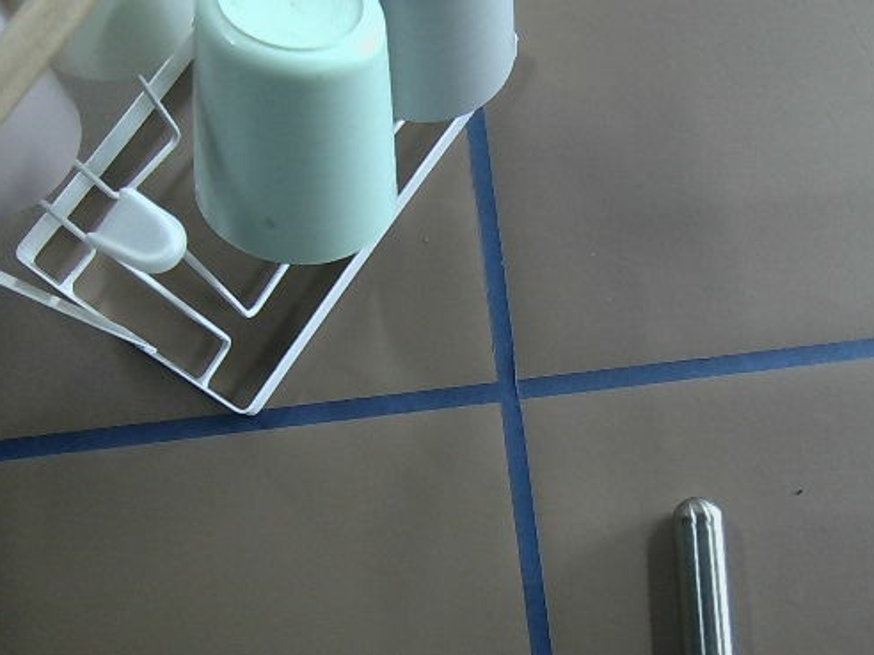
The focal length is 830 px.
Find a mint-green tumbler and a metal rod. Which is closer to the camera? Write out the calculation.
Mint-green tumbler: pixel (293, 128), depth: about 26.1 cm
Metal rod: pixel (709, 647), depth: about 38.1 cm
Compare the depths: 26.1 < 38.1
Closer to the camera: mint-green tumbler
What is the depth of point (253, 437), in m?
0.39
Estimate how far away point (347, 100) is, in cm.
26.1
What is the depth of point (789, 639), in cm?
40.1
